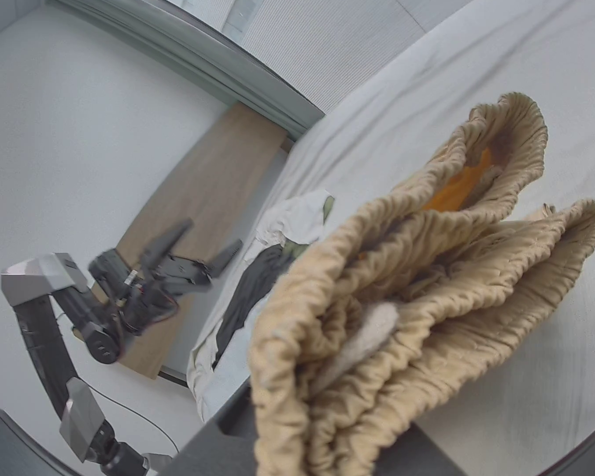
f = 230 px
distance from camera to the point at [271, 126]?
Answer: 135.1 cm
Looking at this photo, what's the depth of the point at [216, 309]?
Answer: 84.6 cm
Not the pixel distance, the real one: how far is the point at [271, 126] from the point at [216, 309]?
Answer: 111.3 cm
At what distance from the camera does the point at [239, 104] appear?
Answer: 127.7 cm
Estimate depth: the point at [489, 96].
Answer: 24.7 cm
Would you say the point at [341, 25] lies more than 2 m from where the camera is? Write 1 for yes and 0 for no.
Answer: 0
